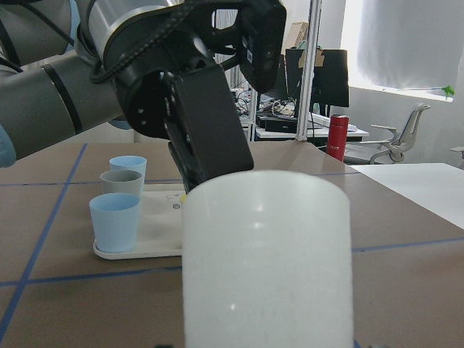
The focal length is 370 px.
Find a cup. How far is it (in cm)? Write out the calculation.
Position in the image: (108, 226)
Edge pixels: (114, 193), (114, 252)
Size in the image = 252 - 193 = 59 px
Real size ≈ 9.6 cm
Distance = focal length · real size / size in the image = 370 · 9.6 / 59 = 60.2 cm
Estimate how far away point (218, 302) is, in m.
0.139
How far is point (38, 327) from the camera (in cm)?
43.9
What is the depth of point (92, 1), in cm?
32.1
